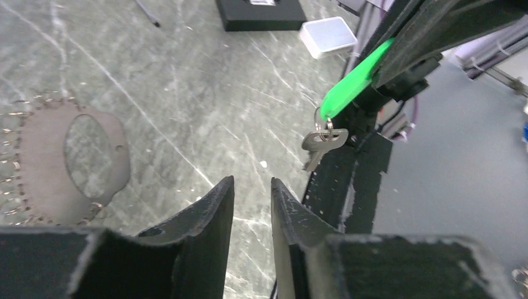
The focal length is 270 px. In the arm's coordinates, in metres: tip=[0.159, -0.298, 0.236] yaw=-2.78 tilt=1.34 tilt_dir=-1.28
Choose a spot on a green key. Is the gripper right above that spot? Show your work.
Green key: pixel (344, 93)
Spot straight below the gripper: (208, 235)
Offset right in the image ≈ 0.026 m
Offset up in the image ≈ 0.027 m
Image right, in the arm's axes = (cos(yaw), sin(yaw)) = (cos(-2.78), sin(-2.78)) = (-0.935, -0.354)
Image up, in the arm's axes = (-sin(yaw), cos(yaw)) = (0.354, -0.935)
Move = offset right × image right + offset up × image up = 0.026 × (-0.935, -0.354) + 0.027 × (0.354, -0.935) = (-0.015, -0.034) m
Target = tip + move = (0.159, -0.298) + (-0.015, -0.034) = (0.144, -0.332) m
Length of the move = √((-0.015)² + (-0.034)²) = 0.037 m
Lined up (within 0.02 m)? 0.037 ≥ 0.02, so no
